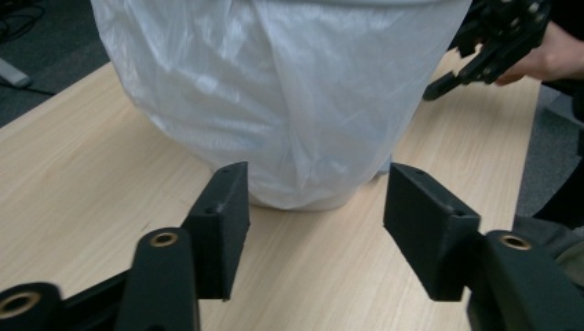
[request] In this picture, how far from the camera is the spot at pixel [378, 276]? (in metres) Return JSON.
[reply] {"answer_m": 0.305}
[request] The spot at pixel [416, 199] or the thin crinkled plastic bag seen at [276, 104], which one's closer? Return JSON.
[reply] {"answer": "spot at pixel [416, 199]"}
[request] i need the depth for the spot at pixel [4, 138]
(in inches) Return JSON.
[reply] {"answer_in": 14.8}
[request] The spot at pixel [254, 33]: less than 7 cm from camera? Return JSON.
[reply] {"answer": false}
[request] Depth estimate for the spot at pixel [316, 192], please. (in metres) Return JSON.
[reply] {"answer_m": 0.216}
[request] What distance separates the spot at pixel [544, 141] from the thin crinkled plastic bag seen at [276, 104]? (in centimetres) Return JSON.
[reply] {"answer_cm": 158.5}
